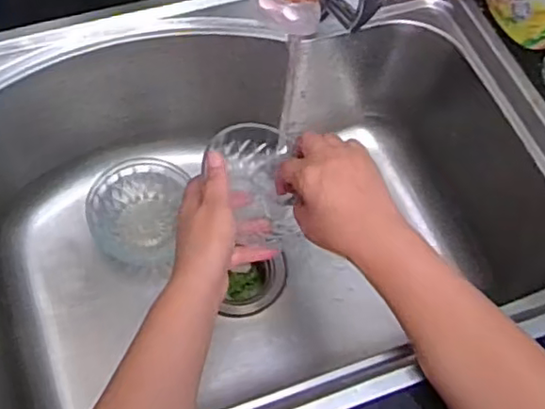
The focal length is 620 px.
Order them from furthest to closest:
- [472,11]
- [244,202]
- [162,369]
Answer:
1. [472,11]
2. [244,202]
3. [162,369]

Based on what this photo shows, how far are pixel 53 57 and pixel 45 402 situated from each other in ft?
1.095

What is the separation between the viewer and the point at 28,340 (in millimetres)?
612

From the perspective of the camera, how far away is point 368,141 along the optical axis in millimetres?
744

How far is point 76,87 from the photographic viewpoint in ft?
2.078

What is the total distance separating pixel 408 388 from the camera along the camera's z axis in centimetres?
46.5

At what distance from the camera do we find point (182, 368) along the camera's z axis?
0.414m

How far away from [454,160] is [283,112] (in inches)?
7.70

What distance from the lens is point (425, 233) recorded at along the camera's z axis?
0.723 m

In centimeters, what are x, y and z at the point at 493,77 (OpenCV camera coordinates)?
(21.1, -12.1, 61.7)

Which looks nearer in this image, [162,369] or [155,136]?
[162,369]

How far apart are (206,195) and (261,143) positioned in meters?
0.112

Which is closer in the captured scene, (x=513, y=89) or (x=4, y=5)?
(x=513, y=89)

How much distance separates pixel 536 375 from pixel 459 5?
0.398 metres

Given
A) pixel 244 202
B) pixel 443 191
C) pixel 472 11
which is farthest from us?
pixel 443 191

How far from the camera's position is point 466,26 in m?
0.649

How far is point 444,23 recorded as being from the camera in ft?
2.135

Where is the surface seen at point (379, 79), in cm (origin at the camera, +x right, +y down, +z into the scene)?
(12.0, -14.0, 71.4)

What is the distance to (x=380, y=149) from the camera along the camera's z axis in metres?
0.739

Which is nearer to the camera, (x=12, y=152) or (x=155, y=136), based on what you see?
(x=12, y=152)

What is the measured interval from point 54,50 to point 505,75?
437 mm

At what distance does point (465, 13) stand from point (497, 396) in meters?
0.403

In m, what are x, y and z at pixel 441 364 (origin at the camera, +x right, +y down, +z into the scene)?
(0.116, 0.110, 0.434)
